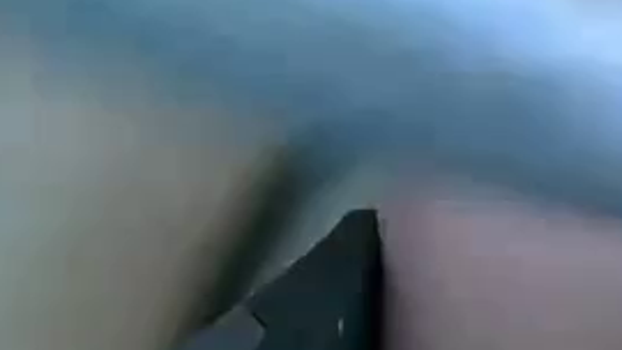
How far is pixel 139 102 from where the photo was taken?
18.6 centimetres

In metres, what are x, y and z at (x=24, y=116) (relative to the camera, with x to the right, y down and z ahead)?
(-0.061, -0.013, 0.181)

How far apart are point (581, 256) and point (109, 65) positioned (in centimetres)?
13.6

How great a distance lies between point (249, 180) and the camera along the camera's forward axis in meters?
0.18

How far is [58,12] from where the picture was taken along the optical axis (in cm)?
19.1

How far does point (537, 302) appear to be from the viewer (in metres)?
0.08

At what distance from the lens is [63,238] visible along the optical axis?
0.17 m

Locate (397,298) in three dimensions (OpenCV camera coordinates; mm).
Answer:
(10, 14, 86)

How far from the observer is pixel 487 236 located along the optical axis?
84 millimetres

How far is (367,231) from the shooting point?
0.10 meters

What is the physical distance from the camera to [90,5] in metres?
0.19

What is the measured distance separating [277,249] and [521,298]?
0.322 ft

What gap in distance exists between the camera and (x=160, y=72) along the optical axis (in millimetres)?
189

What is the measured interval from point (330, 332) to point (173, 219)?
110mm

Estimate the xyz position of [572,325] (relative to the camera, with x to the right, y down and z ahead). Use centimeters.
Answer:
(2.9, 1.7, 8.0)
